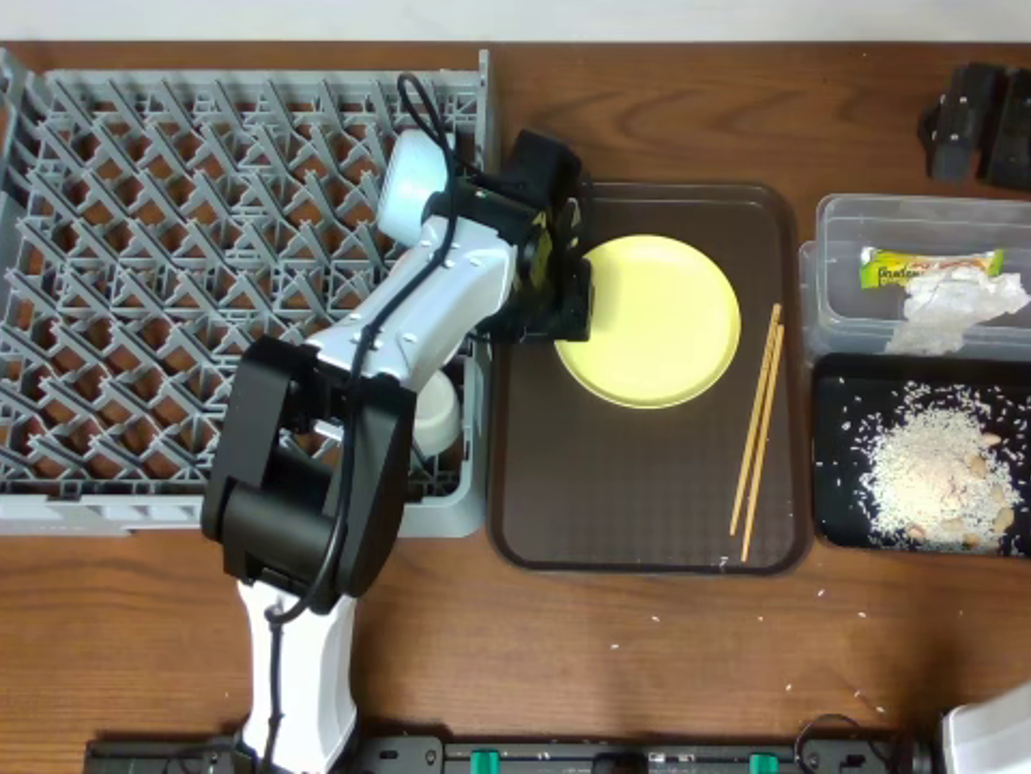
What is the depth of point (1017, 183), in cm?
56.9
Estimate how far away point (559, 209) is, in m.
0.765
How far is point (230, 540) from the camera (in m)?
0.531
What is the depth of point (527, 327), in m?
0.844
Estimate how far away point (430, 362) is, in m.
0.586
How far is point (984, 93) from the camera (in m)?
0.572
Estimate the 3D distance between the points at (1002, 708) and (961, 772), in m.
0.076
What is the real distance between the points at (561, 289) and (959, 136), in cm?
34.5
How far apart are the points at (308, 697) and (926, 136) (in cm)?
53.1
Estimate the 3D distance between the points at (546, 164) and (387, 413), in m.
0.308
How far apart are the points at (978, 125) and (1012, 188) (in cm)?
4.2
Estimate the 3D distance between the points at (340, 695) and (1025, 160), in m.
0.552
